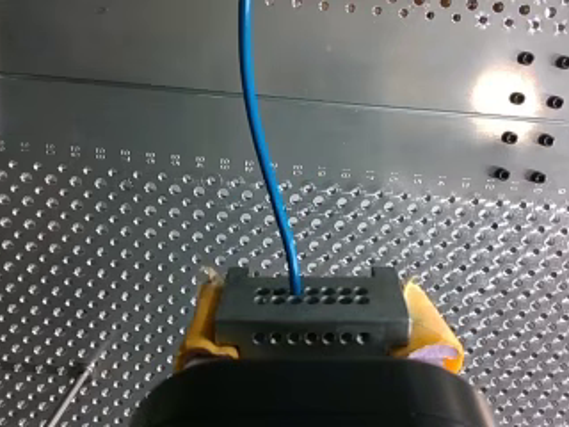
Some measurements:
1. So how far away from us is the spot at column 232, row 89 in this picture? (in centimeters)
42.2 cm
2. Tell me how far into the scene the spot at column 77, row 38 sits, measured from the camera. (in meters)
0.415 m
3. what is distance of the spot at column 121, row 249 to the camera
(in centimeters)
46.3 cm
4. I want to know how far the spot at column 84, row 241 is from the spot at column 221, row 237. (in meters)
0.116 m
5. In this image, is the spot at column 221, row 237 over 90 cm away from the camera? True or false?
false
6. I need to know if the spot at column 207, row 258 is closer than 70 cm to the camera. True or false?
true
